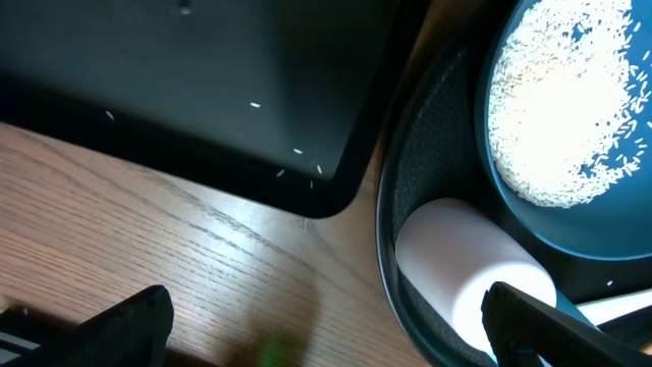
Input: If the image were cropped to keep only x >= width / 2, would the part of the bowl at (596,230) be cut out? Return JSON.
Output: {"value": "no"}
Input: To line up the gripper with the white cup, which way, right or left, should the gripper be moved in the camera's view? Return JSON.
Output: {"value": "right"}
